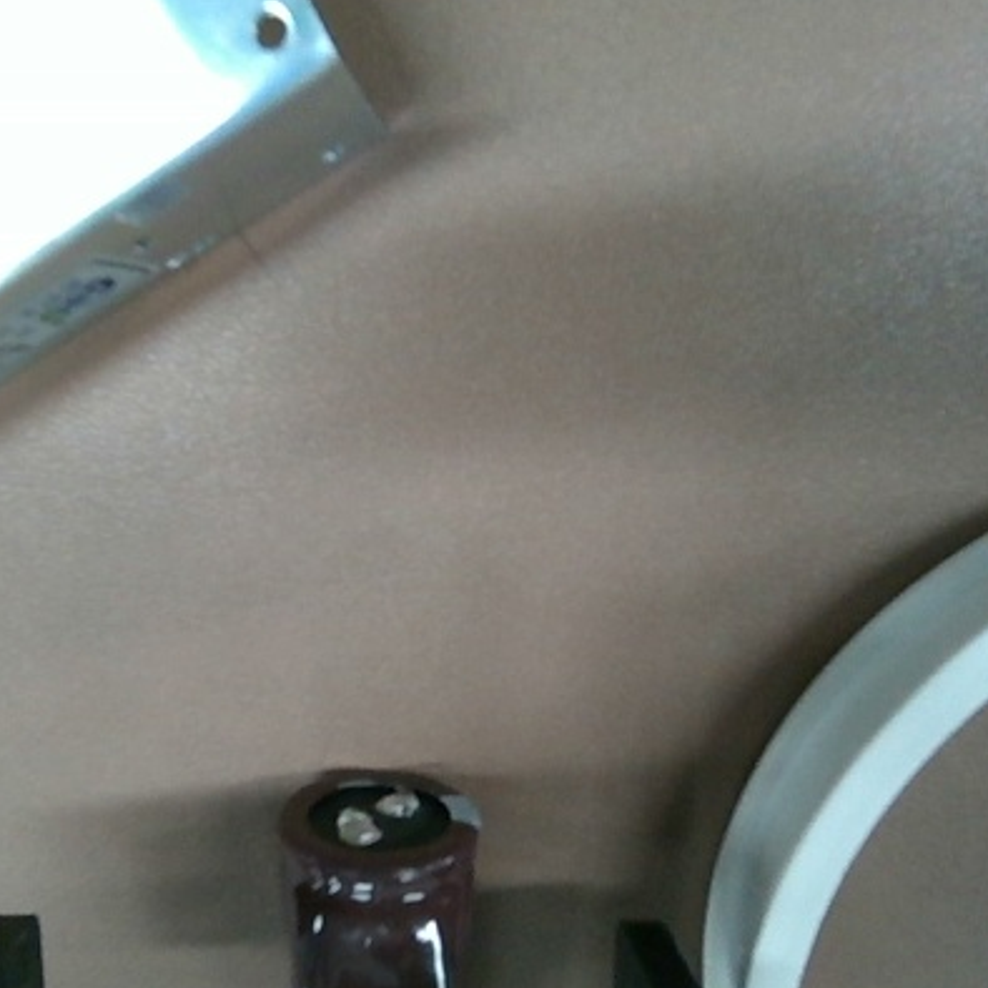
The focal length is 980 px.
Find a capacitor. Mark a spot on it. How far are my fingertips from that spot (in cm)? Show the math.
Where the fingertips would meet: pixel (328, 972), depth ≈ 16.4 cm
Capacitor: pixel (379, 984), depth ≈ 13.8 cm
Ahead = object depth − fingertip depth = 13.8 − 16.4 = -2.6 cm
Right of the fingertips ≈ 0.9 cm
Down from the fingertips ≈ -0.8 cm
Distance = √(ahead² + right² + down²) = √((-2.6)² + 0.9² + (-0.8)²) = 2.9 cm
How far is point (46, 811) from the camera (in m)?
0.166
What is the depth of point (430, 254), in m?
0.135
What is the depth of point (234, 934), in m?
0.168
